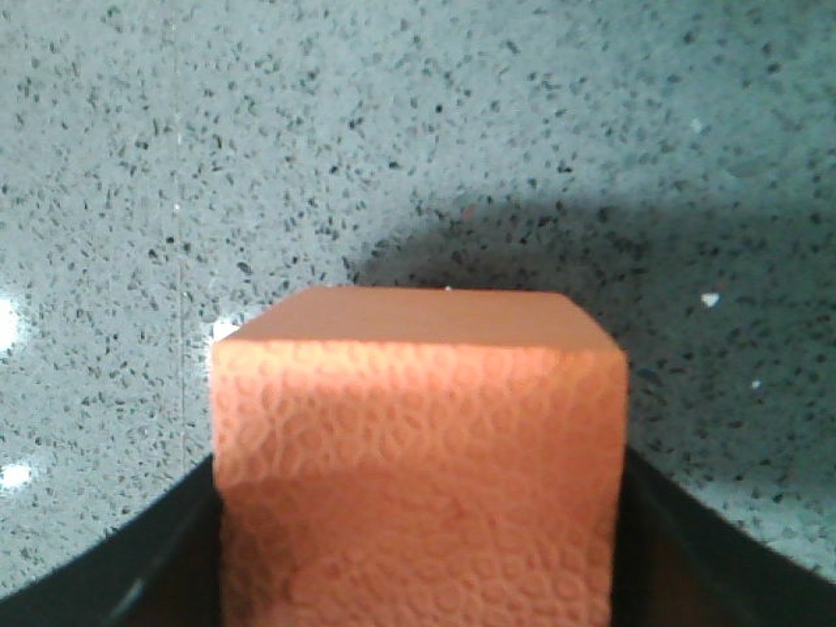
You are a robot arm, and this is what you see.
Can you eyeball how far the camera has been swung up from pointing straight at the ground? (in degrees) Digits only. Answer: 15
